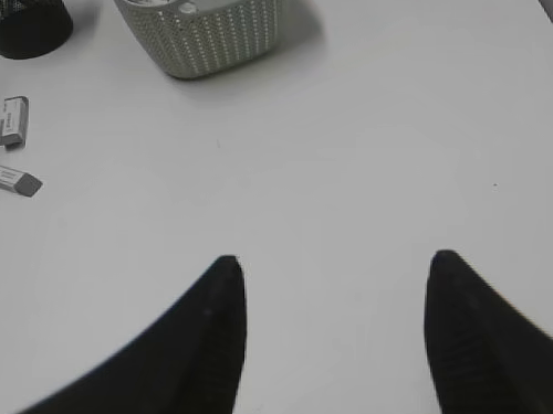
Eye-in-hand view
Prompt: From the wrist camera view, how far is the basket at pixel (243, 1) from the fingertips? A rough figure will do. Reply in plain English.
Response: The gap between the jaw tips and the basket at pixel (243, 1) is about 38 cm.

